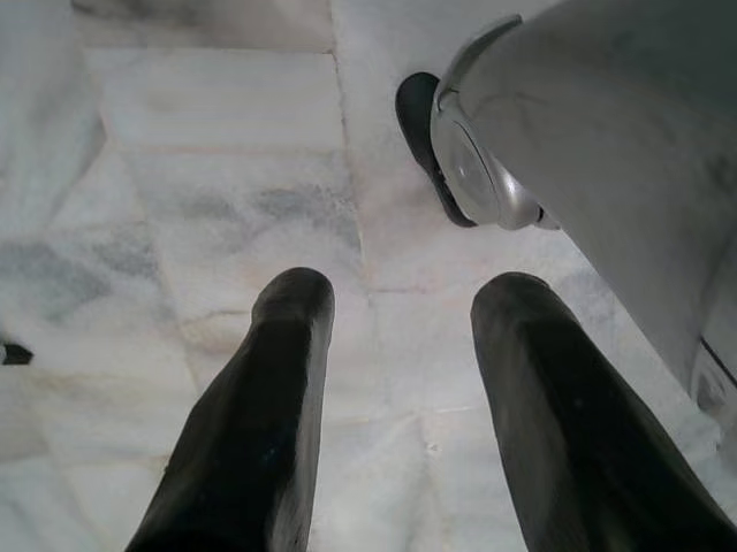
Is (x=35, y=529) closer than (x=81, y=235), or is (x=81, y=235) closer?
(x=81, y=235)

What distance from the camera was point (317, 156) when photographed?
56.6 cm

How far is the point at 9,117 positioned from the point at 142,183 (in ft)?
0.56

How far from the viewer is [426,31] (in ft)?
1.71

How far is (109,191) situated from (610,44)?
60.8 centimetres

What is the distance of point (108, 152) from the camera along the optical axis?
0.57 metres

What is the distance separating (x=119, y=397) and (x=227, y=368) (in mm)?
732

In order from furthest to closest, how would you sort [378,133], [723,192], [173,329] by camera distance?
[173,329] > [378,133] > [723,192]

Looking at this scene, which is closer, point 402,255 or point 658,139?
point 658,139

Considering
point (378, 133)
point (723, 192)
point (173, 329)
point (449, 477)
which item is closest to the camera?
point (723, 192)

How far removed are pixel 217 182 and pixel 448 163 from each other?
0.34 m

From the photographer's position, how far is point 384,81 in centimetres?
53.9

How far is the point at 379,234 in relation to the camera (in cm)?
60.3

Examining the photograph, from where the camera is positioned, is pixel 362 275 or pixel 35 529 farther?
pixel 35 529

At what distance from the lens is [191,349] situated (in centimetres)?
65.3

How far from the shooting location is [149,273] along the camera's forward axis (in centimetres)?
61.9

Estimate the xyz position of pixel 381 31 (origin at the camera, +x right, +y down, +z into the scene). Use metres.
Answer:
(0.014, -0.282, 0.521)

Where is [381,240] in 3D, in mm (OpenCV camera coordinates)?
(17, -48, 606)

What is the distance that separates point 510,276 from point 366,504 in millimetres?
751

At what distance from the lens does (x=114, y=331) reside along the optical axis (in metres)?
0.65

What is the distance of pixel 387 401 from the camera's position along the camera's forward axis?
680 mm

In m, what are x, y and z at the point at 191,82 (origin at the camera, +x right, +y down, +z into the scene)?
(-0.210, -0.232, 0.539)

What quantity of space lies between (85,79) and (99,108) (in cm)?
3.4
